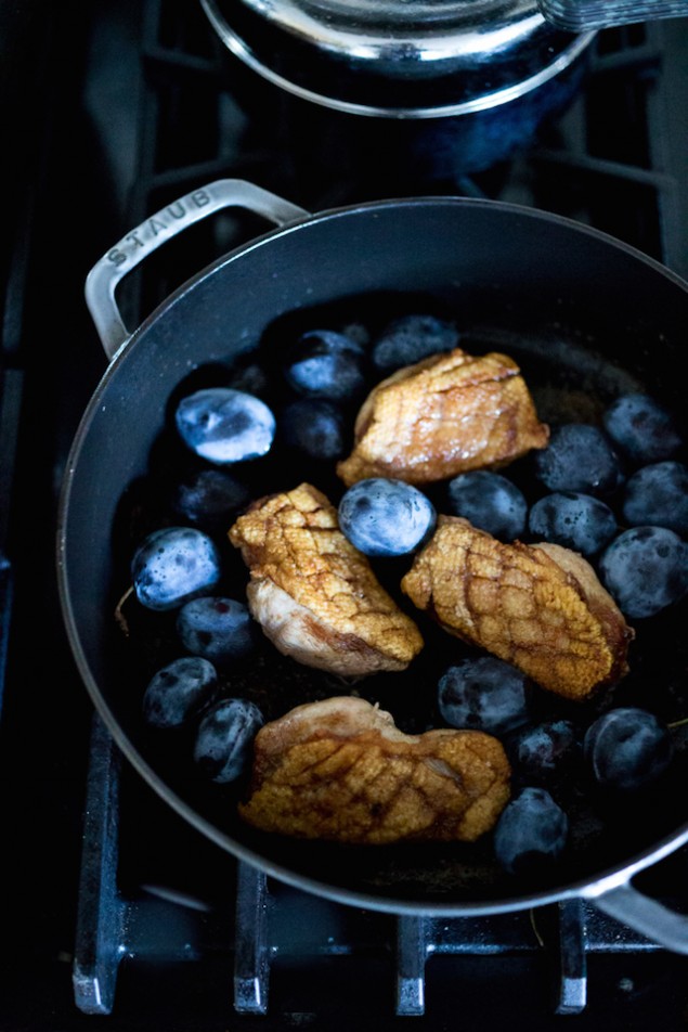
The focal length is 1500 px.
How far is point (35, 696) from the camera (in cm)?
72.9
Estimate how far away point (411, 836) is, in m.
0.635
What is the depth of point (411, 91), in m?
0.679
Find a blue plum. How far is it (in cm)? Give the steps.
Position in the image: (225, 425)
Edges: (174, 414), (274, 434)
Size in pixels = sqrt((274 - 174)^2 + (434 - 414)^2) = 102 px
Actual size ≈ 4.7 cm
Depth = focal length * actual size / size in pixels = 1500 * 4.7 / 102 = 69.1 cm
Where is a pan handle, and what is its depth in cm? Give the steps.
Position in the image: (165, 233)
Edges: (87, 305), (254, 185)
Size in pixels = sqrt((254 - 87)^2 + (305 - 185)^2) = 206 px
Actual size ≈ 9.1 cm
Depth = focal length * actual size / size in pixels = 1500 * 9.1 / 206 = 66.3 cm
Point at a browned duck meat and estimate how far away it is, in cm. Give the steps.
Position in the image: (372, 777)
Edges: (252, 769), (508, 788)
Size in pixels = sqrt((508 - 252)^2 + (788 - 769)^2) = 257 px
Actual size ≈ 10.8 cm
Depth = focal length * actual size / size in pixels = 1500 * 10.8 / 257 = 63.0 cm
